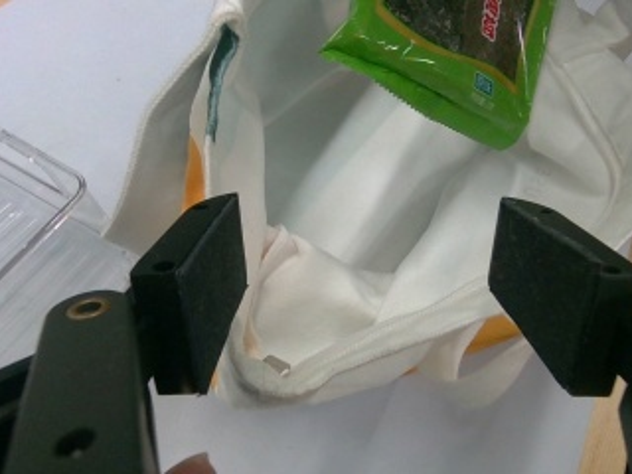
**Question:** Guess how far the bag at x=346, y=198 is from the lens. (in cm) Roughly is fine.
**Answer:** 28

**Question:** From the camera, how far is the spot at pixel x=528, y=103 (cm)? Roughly is fine.
**Answer:** 20

**Question:** How far from the camera would you say the packet at x=455, y=60 is (cm)? Roughly is fine.
**Answer:** 17

**Question:** What is the distance between the camera and the spot at pixel x=135, y=336 (cm)? Roughly is fine.
**Answer:** 7

**Question:** Given the spot at pixel x=224, y=287 and the spot at pixel x=577, y=139, return the one closer to the camera.
**Answer:** spot at pixel x=224, y=287

**Question:** which is deeper the spot at pixel x=125, y=283 or the spot at pixel x=518, y=437
**Answer:** spot at pixel x=125, y=283

**Question:** How far is the spot at pixel x=453, y=24 from me, looking through this camera (cm)? Roughly is fine.
**Answer:** 17

